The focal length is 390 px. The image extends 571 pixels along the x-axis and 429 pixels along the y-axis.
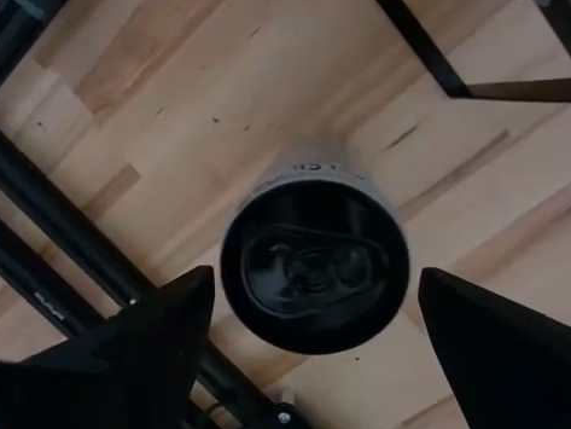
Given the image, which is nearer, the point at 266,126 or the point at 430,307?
the point at 430,307

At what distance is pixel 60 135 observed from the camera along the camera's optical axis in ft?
0.884

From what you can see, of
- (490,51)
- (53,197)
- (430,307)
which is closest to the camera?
(430,307)

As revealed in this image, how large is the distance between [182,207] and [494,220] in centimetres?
21.2

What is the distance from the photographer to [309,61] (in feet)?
0.790

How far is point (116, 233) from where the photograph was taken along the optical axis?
0.943ft

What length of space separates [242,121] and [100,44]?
0.102 metres

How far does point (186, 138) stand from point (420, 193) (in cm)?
16.0

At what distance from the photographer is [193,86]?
252 millimetres

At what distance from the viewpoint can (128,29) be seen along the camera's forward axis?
0.804ft

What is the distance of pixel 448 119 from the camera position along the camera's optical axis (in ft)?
0.798

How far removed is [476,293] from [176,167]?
222 millimetres

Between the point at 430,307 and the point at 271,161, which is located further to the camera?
the point at 271,161

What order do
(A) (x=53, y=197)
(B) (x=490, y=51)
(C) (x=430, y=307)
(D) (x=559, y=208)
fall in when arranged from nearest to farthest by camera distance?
(C) (x=430, y=307)
(B) (x=490, y=51)
(D) (x=559, y=208)
(A) (x=53, y=197)

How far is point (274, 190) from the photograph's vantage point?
0.336 feet

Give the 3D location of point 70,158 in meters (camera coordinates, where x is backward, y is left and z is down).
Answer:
(-0.274, 0.151, -0.039)

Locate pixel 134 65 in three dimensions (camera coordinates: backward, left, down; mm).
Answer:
(-251, 97, -96)

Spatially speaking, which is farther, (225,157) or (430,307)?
(225,157)

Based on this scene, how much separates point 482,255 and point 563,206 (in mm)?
58

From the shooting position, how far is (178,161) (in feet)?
0.877

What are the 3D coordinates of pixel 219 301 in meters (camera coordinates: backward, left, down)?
(-0.295, 0.050, 0.066)

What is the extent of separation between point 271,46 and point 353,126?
71 mm

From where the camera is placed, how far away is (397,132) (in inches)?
9.78
